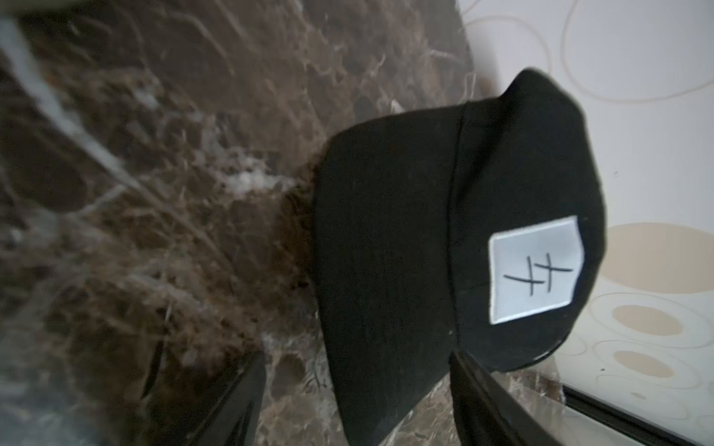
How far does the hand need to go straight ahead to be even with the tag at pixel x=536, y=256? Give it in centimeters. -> approximately 4.6 centimeters
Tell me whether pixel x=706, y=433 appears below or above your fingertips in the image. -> below
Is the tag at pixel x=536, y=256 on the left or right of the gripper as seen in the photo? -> right
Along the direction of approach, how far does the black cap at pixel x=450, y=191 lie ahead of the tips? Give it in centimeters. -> approximately 5.6 centimeters
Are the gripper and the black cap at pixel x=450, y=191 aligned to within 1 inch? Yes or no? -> no
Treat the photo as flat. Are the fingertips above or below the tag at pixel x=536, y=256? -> below
